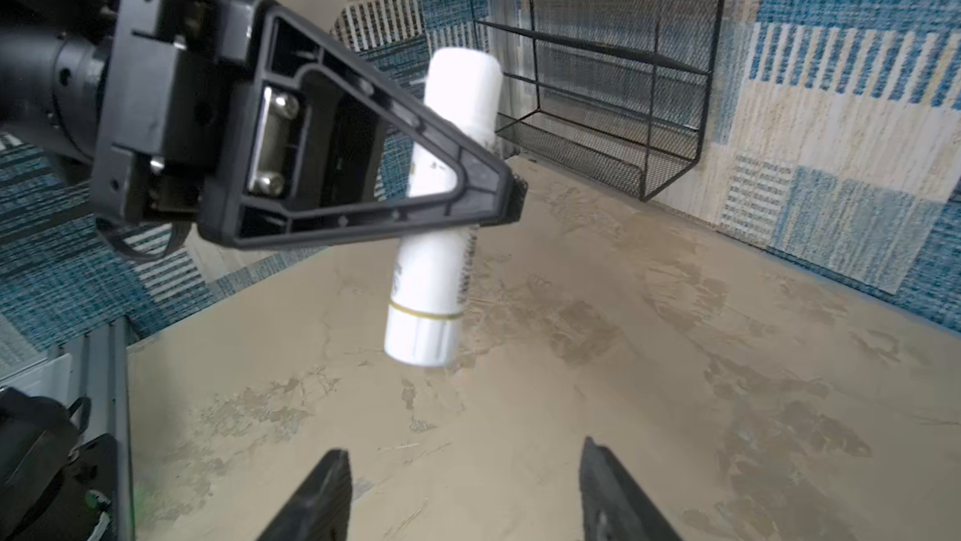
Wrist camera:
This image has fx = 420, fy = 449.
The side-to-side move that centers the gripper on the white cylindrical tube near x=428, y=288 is 10mm to the left.
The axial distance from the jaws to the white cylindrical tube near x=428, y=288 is 46mm.
